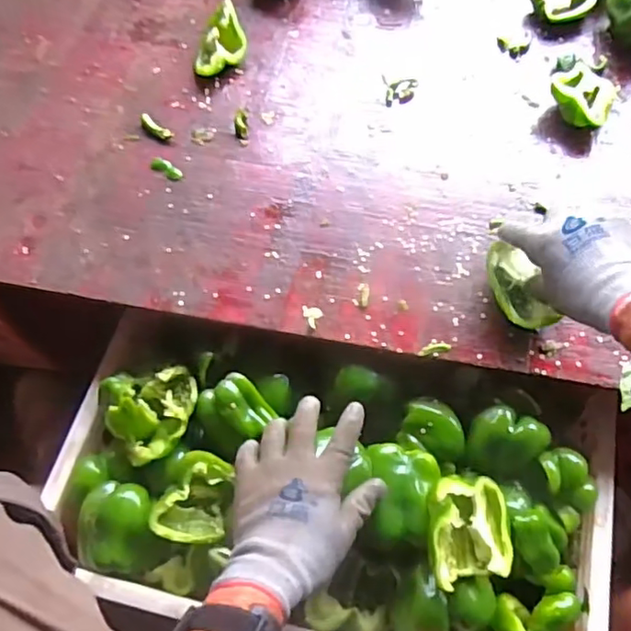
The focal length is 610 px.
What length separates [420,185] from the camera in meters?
0.645

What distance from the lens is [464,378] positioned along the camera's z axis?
0.593 m

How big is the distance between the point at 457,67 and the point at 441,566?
0.562 m

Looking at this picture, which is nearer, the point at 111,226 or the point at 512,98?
the point at 111,226

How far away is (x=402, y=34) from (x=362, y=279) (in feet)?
1.186

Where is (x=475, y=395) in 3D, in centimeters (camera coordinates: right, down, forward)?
(16.0, 8.0, 59.1)

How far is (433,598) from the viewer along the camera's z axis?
489 millimetres

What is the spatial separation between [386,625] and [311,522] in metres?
0.147

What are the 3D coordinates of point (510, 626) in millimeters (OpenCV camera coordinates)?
(167, 267, 497)

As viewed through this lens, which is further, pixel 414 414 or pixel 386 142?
pixel 386 142

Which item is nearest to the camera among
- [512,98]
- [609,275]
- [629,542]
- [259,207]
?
[609,275]

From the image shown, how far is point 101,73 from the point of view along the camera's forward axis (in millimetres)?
728

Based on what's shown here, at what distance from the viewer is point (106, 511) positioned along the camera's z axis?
0.551 metres

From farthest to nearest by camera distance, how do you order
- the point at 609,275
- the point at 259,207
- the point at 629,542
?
1. the point at 629,542
2. the point at 259,207
3. the point at 609,275

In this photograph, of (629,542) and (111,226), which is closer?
(111,226)

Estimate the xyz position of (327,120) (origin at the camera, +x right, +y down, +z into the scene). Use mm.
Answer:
(15, -219, 693)

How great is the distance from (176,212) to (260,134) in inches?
5.12

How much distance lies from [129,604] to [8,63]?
605 mm

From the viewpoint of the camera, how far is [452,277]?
1.920 feet

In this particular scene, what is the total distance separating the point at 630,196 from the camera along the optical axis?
62.3 centimetres

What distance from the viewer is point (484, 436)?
540 mm

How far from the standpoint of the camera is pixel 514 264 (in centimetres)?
54.9

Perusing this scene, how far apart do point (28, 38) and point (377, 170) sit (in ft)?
1.464
